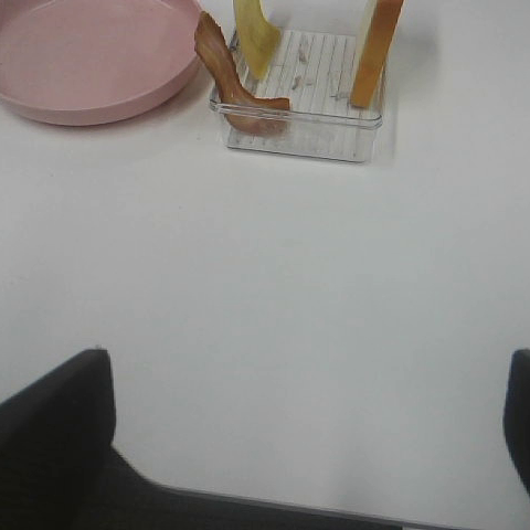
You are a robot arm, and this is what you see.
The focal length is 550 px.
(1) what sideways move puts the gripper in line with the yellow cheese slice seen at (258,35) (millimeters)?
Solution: From here, 38 millimeters left.
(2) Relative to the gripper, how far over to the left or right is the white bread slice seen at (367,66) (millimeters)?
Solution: Approximately 52 millimeters right.
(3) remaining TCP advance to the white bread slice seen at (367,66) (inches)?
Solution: That'd be 14.4 inches.
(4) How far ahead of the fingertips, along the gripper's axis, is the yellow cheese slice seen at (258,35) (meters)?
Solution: 0.428 meters or so.
